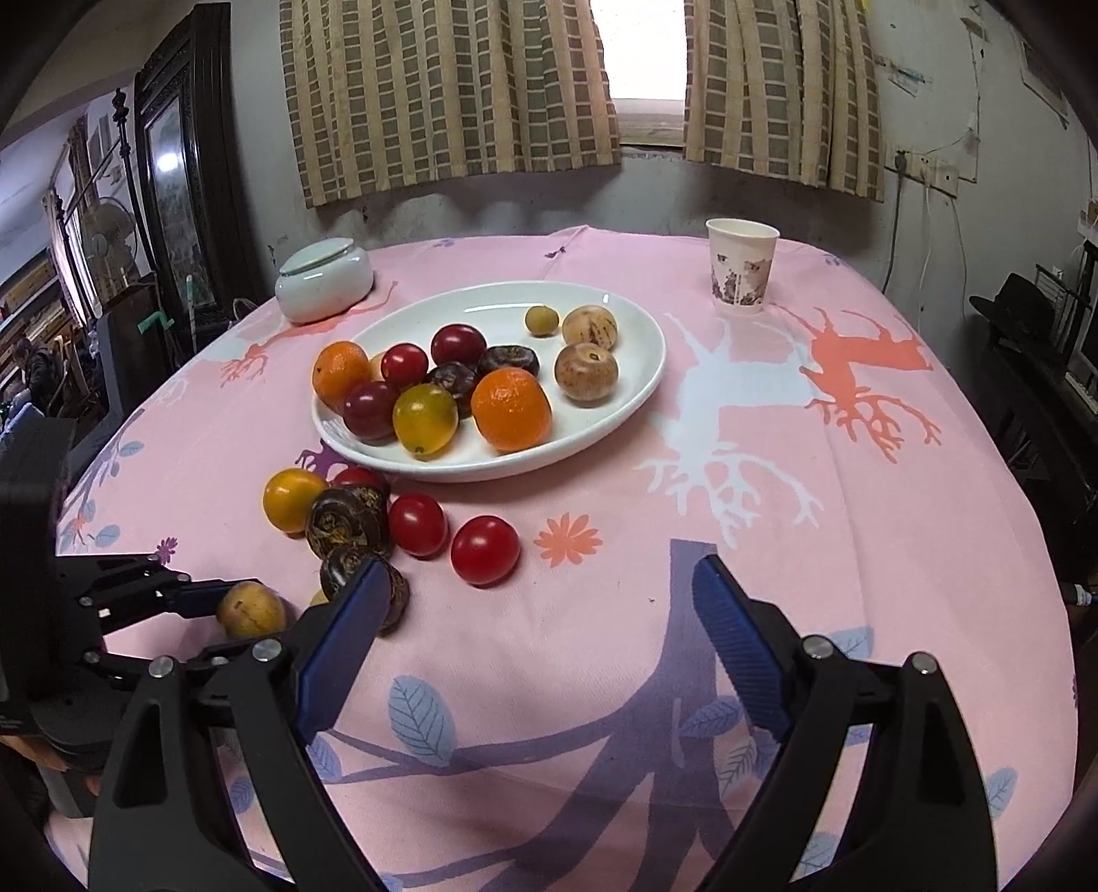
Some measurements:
Q: In a left-to-right mirrored copy of this picture, which half holds the paper cup: right or left?
A: Left.
Q: To make the paper cup as far from the camera as the small yellow fruit at (249, 611), which way would the paper cup need to move, toward the camera or away from the camera?
A: Toward the camera.
Q: If the image is rotated 180 degrees, which side of the small yellow fruit at (249, 611) does the paper cup end up on: left or right?
A: Left.
Q: If this photo were flipped top to bottom, would the red tomato at (486, 546) appear to the left or right of the small yellow fruit at (249, 611)?
A: Right.
Q: Were the two exactly the same model, which would appear tinier in this gripper's view, the red tomato at (486, 546) or the paper cup?
A: The paper cup.
